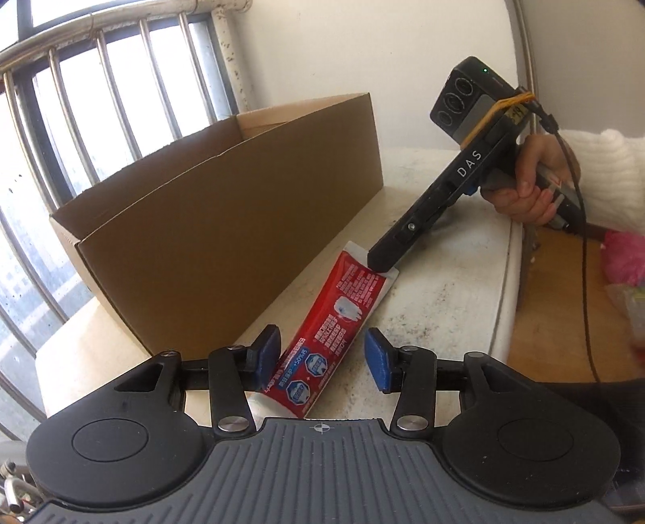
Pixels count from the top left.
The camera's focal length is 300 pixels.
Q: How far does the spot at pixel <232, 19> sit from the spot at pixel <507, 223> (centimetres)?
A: 90.3 centimetres
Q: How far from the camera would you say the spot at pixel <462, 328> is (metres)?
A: 0.163 metres
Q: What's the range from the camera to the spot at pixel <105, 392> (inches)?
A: 2.4 inches
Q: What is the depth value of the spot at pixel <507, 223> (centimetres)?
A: 22.7 centimetres
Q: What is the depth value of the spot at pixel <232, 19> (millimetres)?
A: 628 millimetres
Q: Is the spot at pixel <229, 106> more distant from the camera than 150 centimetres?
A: No
